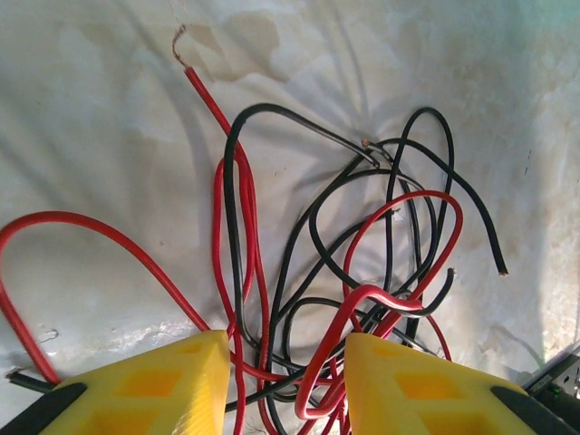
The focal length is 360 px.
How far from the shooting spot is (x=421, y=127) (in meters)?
0.213

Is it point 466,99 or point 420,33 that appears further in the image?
point 466,99

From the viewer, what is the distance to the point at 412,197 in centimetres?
20.1

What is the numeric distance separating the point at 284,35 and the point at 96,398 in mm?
148

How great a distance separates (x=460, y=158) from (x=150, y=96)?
202 millimetres

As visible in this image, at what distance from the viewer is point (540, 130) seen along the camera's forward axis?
0.987ft

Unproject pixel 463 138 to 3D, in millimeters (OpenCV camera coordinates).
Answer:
(121, -56, 239)

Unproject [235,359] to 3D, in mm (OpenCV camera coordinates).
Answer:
(-22, 62, 158)

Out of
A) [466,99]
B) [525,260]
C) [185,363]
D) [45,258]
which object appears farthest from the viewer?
[525,260]

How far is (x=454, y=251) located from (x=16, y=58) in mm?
258

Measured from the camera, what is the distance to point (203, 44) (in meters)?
0.135

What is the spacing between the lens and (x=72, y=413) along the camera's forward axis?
2.20 inches

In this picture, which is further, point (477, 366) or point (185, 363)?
point (477, 366)

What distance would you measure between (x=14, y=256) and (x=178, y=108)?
0.074 m

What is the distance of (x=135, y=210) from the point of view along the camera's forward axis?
13.0cm

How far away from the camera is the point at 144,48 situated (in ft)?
0.407

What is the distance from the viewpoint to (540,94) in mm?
292

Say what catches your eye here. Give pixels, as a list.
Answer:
- cables (362,236)
